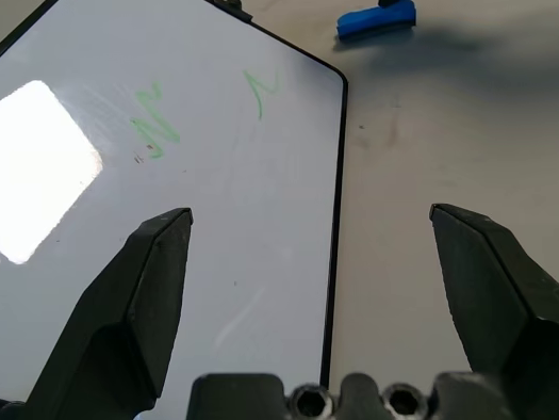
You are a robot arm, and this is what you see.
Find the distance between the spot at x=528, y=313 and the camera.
~0.074 m.
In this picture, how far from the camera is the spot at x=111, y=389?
~0.079 m.
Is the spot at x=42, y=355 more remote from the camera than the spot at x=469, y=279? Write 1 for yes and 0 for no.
1
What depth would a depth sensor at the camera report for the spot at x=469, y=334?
~0.094 m.
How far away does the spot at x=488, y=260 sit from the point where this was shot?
~0.088 m.
